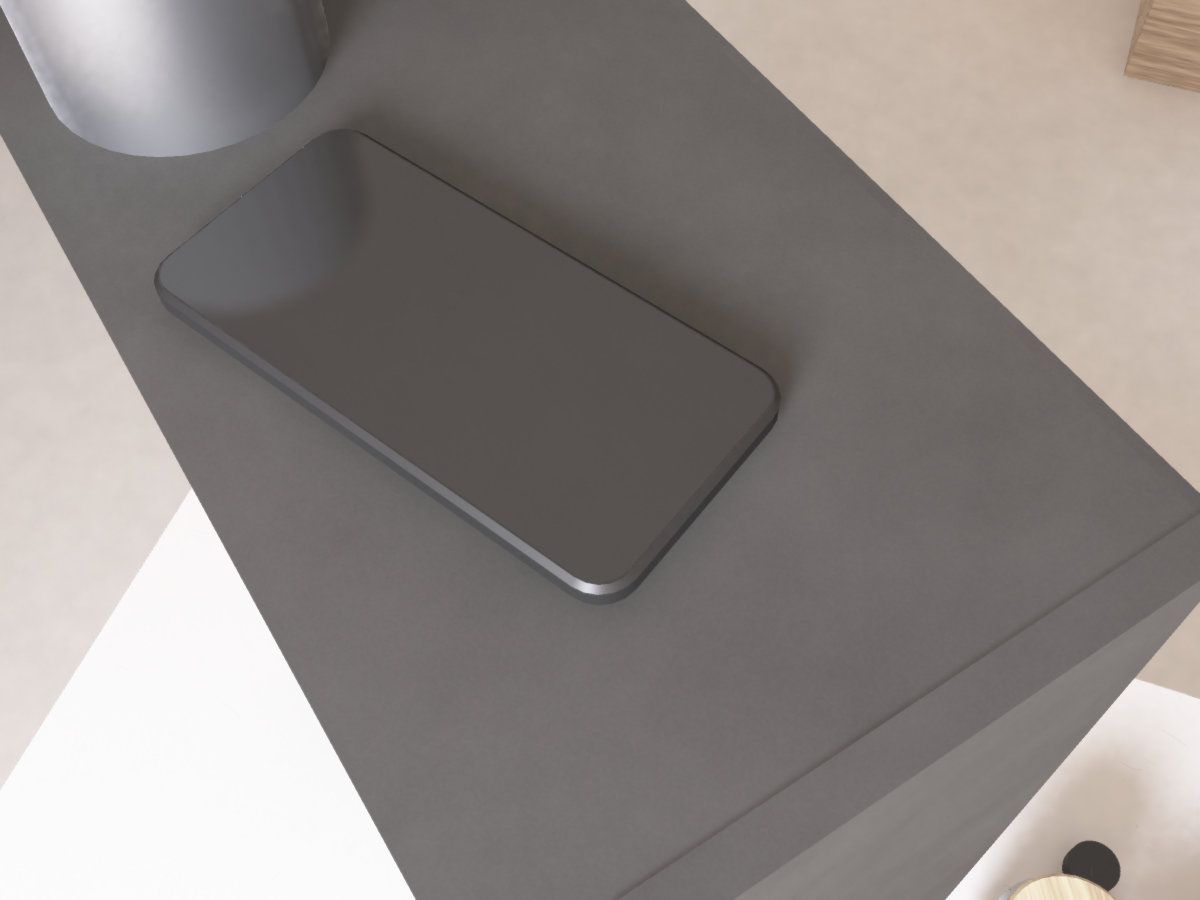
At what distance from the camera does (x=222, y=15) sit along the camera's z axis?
1.051 feet

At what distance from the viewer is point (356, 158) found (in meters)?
0.336

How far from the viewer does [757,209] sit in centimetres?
33.5

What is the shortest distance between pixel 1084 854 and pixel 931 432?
677 millimetres

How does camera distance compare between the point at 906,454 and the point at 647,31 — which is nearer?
the point at 906,454

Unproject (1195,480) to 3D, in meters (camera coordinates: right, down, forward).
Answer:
(0.975, 0.050, 2.106)

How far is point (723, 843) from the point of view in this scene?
24.6cm

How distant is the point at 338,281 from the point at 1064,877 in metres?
0.603

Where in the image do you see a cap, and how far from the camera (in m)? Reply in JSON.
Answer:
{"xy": [1093, 864], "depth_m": 0.859}

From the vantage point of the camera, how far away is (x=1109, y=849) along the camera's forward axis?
0.865m

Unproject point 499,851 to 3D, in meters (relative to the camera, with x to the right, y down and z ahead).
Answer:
(-0.019, 0.077, 0.247)

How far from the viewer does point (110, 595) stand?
2.029 metres

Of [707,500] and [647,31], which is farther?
[647,31]

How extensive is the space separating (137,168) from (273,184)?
4.4 centimetres

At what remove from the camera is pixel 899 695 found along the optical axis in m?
0.262

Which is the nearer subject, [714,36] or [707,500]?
[707,500]

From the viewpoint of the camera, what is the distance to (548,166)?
0.344 metres

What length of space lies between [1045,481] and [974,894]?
26.13 inches
